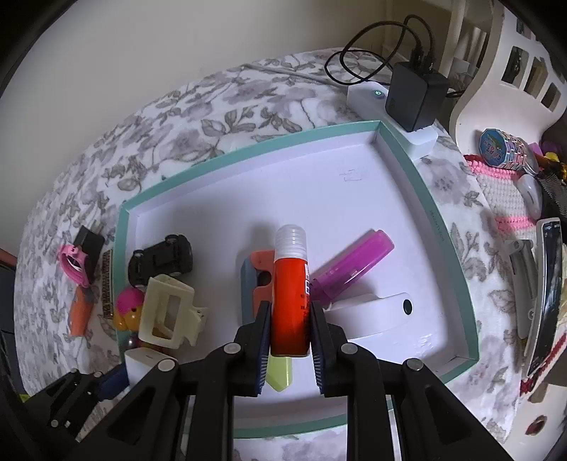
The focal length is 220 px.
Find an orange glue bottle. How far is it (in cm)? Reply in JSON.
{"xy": [290, 298], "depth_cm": 10.8}
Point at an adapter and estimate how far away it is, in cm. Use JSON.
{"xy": [416, 95], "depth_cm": 12.7}
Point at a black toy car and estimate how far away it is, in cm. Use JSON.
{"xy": [170, 256], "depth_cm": 16.2}
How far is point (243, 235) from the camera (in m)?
0.188
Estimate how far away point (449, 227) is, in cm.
16.5
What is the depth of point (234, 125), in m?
0.235
